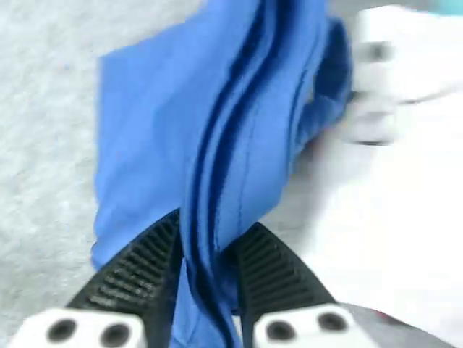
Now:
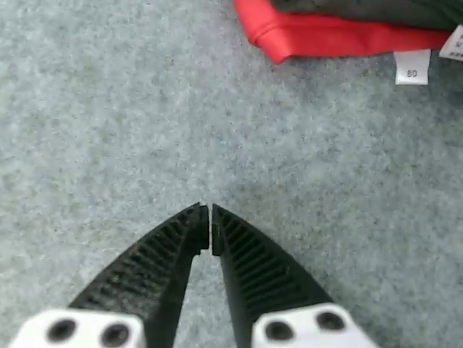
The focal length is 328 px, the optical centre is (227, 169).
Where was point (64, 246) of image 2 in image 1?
out of view
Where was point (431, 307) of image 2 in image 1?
out of view
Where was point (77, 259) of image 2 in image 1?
out of view
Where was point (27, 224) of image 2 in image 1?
out of view
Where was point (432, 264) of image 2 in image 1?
out of view
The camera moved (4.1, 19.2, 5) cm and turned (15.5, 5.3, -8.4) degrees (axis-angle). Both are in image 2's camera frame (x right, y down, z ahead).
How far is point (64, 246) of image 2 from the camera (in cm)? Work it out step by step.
In image 1: out of view, so can't triangulate
Depth by eye ≈ 14.3 cm
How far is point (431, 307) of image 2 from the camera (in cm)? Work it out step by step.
In image 1: out of view, so can't triangulate
Depth by eye ≈ 12.5 cm
